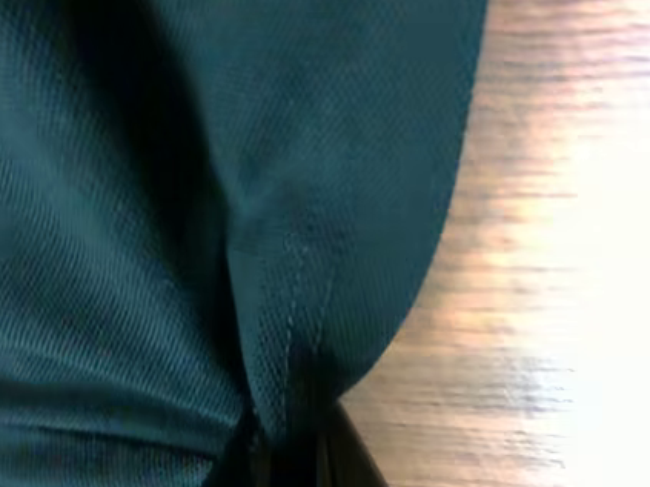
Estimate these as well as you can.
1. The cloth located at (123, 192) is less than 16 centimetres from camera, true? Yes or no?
Yes.
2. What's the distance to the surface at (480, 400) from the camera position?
About 9.6 centimetres.
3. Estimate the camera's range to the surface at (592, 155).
About 7.9 centimetres.
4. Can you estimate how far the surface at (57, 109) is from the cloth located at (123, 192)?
About 1.7 centimetres.
